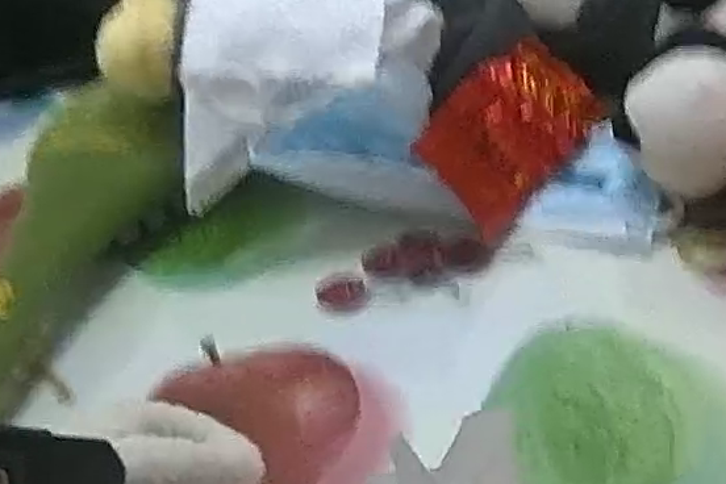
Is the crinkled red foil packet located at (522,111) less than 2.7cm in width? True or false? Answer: False
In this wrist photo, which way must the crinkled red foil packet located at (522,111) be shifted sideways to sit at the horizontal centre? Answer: Left
